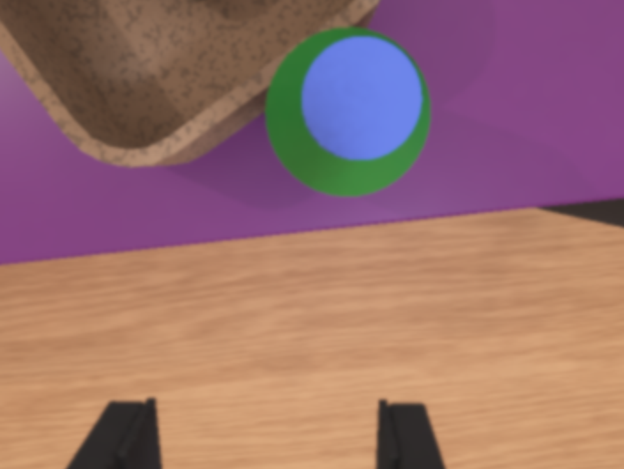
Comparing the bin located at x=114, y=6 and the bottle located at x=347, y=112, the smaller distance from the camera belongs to the bottle.
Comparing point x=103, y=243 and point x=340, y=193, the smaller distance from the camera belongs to point x=340, y=193.
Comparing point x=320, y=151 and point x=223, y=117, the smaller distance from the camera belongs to point x=320, y=151.
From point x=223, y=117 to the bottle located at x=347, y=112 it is 0.093 metres.
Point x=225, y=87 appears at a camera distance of 0.268 metres.
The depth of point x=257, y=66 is 0.267 metres.
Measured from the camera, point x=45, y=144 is 0.274 metres away.
